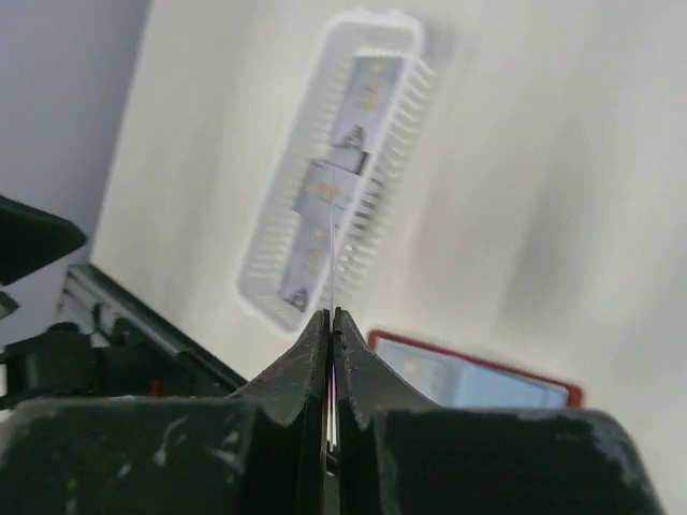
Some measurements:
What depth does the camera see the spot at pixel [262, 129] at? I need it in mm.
458mm
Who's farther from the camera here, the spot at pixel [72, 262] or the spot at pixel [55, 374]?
The spot at pixel [72, 262]
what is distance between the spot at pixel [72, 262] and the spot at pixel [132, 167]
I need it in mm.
238mm
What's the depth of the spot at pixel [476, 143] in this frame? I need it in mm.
313mm
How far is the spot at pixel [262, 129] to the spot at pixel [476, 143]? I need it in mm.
243mm
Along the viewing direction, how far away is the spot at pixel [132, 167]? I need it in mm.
624mm
